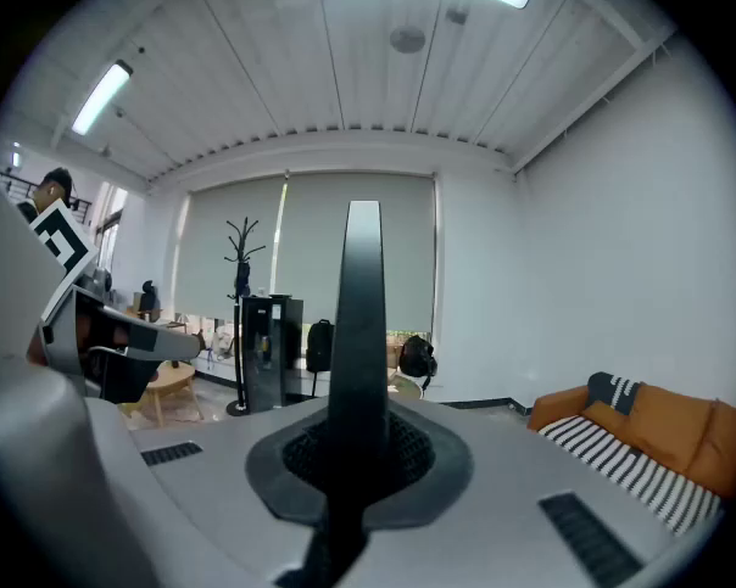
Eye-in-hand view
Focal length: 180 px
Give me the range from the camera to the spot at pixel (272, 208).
Estimated at 2.04 meters.
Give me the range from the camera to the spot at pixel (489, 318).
Estimated at 1.72 meters.
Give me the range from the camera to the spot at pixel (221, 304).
Estimated at 2.00 meters.
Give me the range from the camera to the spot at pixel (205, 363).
Estimated at 1.78 meters.
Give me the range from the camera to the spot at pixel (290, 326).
Estimated at 1.45 meters.
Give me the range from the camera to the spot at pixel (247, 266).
Estimated at 1.48 meters.
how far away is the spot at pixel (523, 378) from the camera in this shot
Roughly 1.58 meters.
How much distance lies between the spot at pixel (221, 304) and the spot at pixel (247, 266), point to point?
They're about 1.03 meters apart.
